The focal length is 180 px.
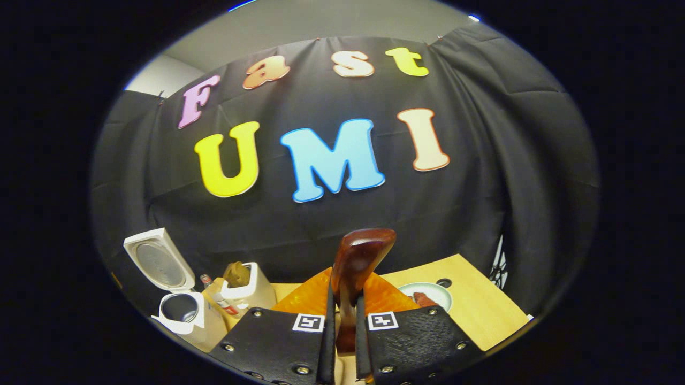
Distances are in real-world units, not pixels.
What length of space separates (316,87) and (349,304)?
2.411 feet

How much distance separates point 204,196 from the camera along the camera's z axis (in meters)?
0.565

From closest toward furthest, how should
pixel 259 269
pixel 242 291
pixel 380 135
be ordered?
pixel 242 291 → pixel 259 269 → pixel 380 135

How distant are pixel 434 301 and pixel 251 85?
3.628 feet

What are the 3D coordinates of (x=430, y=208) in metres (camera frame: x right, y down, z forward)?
(0.337, 0.052, 0.602)

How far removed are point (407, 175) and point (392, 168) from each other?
65 mm

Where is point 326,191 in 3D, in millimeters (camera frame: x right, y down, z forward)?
(-57, -18, 595)

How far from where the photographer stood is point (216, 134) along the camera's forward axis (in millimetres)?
538

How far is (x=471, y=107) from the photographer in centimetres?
52.9

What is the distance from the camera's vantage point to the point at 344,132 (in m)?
0.574

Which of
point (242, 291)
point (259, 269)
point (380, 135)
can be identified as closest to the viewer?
point (242, 291)

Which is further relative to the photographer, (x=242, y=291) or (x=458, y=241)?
(x=458, y=241)

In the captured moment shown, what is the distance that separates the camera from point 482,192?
56.0 cm

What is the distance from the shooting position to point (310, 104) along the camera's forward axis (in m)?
0.553

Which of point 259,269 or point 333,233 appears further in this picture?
point 333,233

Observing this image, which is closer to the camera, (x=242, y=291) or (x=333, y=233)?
(x=242, y=291)

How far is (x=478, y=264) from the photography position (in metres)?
0.568

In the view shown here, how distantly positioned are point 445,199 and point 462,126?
1.275 ft

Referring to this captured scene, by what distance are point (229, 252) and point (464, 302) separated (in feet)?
2.920

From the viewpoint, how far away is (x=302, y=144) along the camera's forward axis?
57.2 cm

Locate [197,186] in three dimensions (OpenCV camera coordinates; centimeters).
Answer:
(-64.4, -5.0, 55.6)

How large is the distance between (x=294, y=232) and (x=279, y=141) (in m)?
0.383

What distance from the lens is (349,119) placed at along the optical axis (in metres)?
0.568
